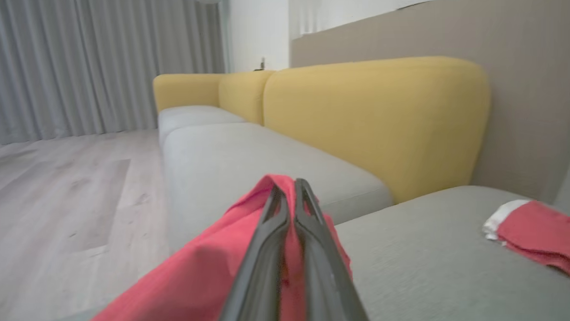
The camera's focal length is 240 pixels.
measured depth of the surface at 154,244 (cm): 92
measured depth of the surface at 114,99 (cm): 288
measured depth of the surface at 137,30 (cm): 282
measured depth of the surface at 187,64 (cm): 317
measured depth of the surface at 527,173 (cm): 65
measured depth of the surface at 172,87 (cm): 240
